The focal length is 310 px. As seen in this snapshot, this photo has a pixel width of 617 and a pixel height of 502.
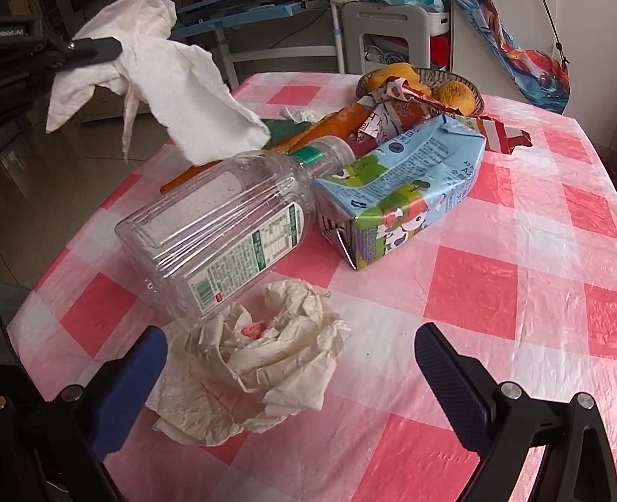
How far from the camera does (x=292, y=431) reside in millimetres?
123

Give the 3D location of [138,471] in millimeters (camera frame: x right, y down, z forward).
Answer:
(-85, 114, 108)

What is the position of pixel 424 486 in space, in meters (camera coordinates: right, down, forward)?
(0.052, 0.102, 0.096)

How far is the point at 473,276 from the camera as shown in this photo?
163 mm

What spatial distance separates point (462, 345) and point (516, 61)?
3.573 ft

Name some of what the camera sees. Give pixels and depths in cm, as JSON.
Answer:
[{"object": "crumpled paper", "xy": [260, 358], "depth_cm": 11.1}, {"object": "tabletop", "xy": [539, 258], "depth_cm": 16.0}]

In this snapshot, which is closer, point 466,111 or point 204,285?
point 204,285

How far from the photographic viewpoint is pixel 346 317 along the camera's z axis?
0.159m

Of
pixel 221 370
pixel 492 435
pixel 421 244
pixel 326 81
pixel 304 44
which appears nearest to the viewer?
pixel 492 435

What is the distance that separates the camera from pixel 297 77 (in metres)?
0.391

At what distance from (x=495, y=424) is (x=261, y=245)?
0.441 ft

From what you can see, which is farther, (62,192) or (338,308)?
(62,192)

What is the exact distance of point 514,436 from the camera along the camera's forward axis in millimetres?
49

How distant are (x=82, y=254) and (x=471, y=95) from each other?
16.08 inches

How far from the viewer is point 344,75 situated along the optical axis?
376mm

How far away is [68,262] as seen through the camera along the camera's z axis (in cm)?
21.1

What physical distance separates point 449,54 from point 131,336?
1233mm

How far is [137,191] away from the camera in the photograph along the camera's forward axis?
0.262 m
